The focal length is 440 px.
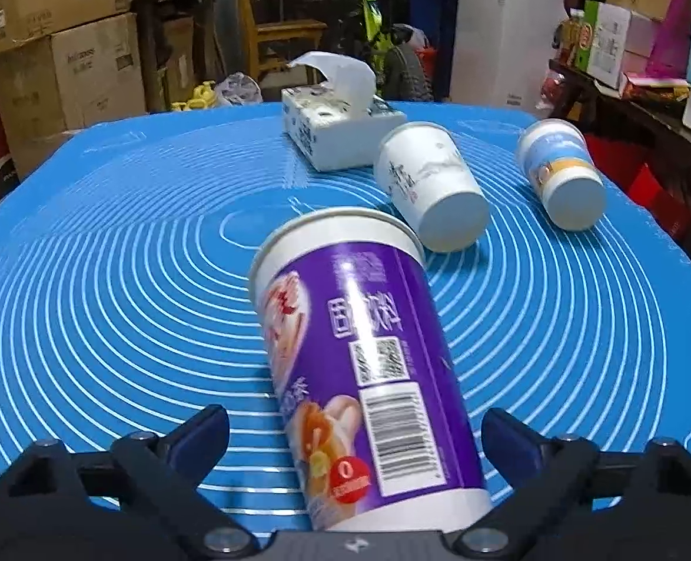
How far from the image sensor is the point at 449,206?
0.849 ft

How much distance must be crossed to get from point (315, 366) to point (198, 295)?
0.480 ft

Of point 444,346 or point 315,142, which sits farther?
point 315,142

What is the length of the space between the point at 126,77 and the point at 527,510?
1.328m

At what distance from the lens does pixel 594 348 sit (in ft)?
0.711

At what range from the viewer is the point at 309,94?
408mm

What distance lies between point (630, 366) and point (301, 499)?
0.613 ft

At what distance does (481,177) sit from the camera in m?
0.387

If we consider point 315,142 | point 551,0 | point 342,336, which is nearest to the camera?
point 342,336

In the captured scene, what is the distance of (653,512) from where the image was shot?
0.052 meters

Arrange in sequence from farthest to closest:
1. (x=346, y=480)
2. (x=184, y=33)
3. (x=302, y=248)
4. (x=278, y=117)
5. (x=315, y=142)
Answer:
(x=184, y=33), (x=278, y=117), (x=315, y=142), (x=302, y=248), (x=346, y=480)

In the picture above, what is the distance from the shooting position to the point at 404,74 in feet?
2.594

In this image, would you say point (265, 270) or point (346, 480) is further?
point (265, 270)

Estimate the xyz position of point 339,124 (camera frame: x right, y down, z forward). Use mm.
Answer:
(-5, -133, 360)

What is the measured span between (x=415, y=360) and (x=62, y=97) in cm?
105.5

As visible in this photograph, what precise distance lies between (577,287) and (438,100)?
203.1 cm

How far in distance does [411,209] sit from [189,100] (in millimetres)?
1454

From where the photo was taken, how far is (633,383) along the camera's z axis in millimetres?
195

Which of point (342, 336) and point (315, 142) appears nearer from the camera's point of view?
point (342, 336)

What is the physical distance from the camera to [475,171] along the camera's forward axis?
398mm

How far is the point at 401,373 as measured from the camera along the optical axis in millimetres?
125

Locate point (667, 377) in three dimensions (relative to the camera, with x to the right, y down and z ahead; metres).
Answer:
(0.183, 0.053, 0.196)

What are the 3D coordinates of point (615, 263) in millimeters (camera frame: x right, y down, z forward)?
(201, -16, 283)
